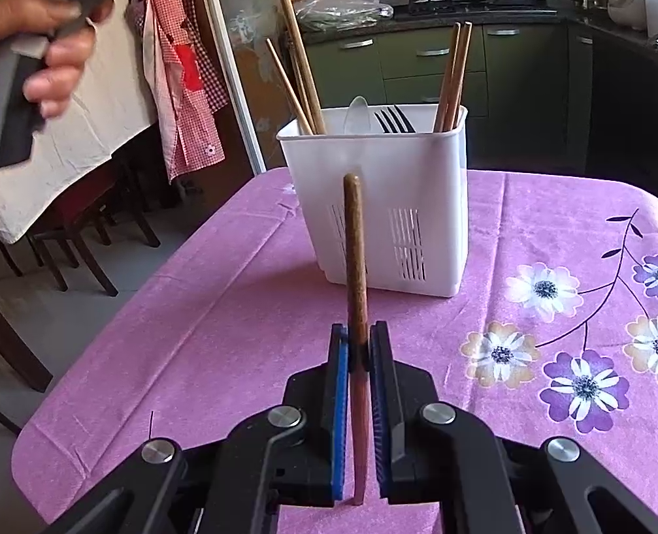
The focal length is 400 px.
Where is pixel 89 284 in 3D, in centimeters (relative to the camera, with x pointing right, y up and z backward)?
(-126.9, -10.9, -186.8)

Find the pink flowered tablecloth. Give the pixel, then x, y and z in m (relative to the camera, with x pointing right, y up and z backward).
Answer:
[199, 333], at (-0.128, -0.067, -0.382)

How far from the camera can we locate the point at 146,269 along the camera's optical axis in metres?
1.85

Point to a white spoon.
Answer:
(359, 115)

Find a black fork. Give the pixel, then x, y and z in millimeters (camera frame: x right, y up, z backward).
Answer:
(395, 119), at (54, 121, -312)

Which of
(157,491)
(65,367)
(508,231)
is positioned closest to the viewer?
(157,491)

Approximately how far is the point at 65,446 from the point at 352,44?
5.725 feet

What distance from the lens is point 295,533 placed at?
219mm

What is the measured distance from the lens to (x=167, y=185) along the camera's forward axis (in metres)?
2.25

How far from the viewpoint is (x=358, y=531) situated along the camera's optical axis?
21.2 cm

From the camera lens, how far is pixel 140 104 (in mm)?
1198

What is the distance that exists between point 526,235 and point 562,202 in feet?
0.28

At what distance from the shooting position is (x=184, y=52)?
1118mm

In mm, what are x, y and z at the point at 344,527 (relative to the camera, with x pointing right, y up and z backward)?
(7, -165, -216)

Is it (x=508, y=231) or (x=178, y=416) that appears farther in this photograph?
(x=508, y=231)

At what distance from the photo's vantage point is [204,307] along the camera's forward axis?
413 mm

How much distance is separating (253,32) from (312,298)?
1.38 metres

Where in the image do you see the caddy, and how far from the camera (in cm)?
(389, 209), 30.7 cm

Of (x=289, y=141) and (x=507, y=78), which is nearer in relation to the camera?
(x=289, y=141)

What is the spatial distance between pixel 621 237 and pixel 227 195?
4.631 ft

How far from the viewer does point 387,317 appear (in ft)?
1.15
